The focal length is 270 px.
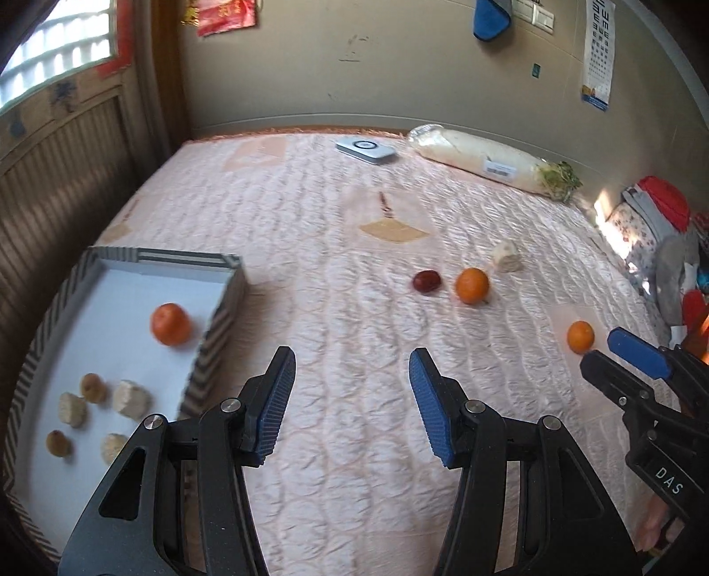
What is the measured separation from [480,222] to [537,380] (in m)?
0.218

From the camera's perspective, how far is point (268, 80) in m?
0.542

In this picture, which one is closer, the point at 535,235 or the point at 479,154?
the point at 535,235

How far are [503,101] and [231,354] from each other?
0.924 metres

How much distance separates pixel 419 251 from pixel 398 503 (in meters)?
0.232

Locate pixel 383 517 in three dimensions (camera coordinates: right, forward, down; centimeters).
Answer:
(2.0, 12.4, 14.1)

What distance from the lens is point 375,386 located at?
0.184 meters

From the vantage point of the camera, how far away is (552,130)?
63.1 cm

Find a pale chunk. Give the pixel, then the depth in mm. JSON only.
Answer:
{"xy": [505, 257], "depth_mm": 252}

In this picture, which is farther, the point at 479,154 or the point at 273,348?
the point at 479,154

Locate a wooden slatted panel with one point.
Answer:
[58, 186]

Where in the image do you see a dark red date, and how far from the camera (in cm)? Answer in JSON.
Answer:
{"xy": [426, 282], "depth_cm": 23.4}

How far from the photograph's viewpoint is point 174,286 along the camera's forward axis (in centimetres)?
22.5

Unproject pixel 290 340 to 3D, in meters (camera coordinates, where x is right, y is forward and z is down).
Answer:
(-0.046, 0.203, 0.039)

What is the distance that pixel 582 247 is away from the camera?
301 mm

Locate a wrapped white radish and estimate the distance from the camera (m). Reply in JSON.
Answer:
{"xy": [492, 162], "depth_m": 0.372}

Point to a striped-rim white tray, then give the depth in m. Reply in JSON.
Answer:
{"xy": [213, 341], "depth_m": 0.168}

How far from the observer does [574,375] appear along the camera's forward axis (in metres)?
0.185

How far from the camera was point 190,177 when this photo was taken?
1.227ft

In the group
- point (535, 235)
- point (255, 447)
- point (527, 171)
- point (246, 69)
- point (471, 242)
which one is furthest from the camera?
point (246, 69)

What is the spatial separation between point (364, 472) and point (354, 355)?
0.281 feet

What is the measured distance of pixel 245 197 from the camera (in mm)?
327
